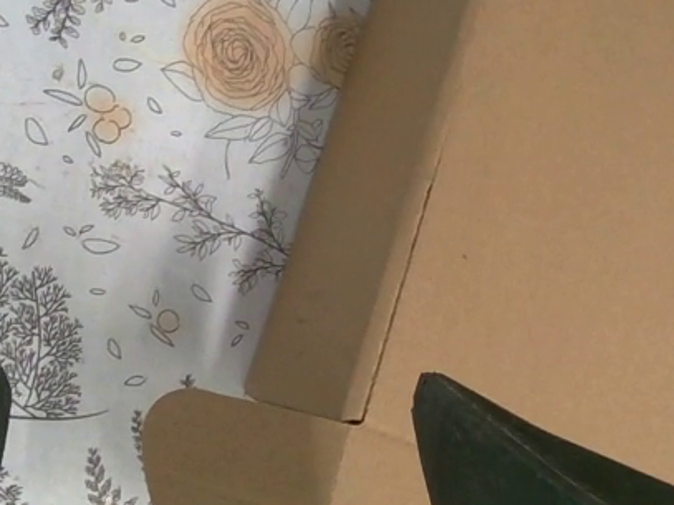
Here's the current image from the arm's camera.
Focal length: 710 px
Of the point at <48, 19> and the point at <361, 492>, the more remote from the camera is the point at <48, 19>.
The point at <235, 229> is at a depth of 9.3 in.
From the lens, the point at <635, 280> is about 9.3 in away.
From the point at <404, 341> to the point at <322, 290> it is 1.4 in.
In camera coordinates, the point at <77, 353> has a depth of 8.1 in.
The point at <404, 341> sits 7.5 in from the camera.
